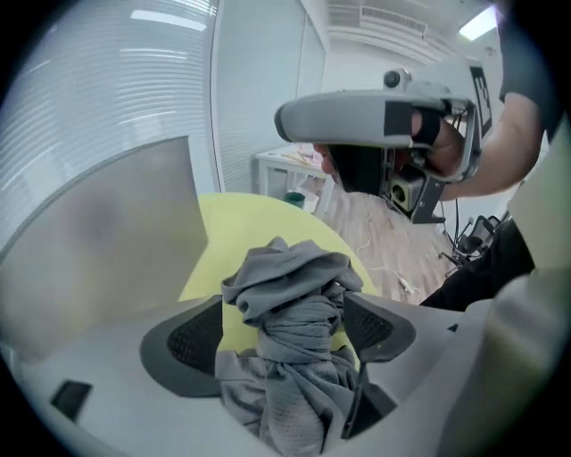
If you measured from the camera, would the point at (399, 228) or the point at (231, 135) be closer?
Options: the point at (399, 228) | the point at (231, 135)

the point at (231, 135)

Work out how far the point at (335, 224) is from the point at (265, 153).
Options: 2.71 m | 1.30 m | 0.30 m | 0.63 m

1.30 m

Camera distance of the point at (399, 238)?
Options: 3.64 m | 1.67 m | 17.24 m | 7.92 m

1.67 m

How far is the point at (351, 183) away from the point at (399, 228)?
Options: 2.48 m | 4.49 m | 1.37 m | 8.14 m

2.48 m

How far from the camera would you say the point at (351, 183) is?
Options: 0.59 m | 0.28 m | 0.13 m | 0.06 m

0.13 m

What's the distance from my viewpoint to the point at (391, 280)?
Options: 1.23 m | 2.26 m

1.23 m

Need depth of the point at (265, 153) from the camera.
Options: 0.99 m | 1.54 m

0.99 m

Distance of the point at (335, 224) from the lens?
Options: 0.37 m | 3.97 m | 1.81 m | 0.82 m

1.81 m

